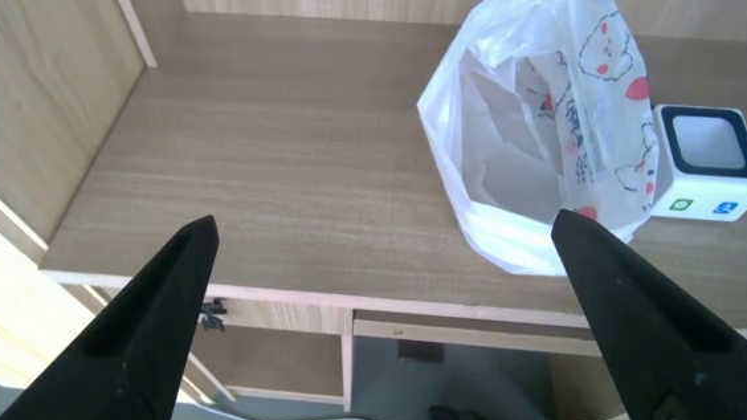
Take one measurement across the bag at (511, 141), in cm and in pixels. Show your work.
Real size ≈ 21.8 cm
Endpoints: (437, 166), (650, 95)
Apparent size = √((650 - 437)² + (166 - 95)²) = 225 px
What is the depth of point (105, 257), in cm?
42.7
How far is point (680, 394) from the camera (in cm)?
8.0
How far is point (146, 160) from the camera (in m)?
0.495
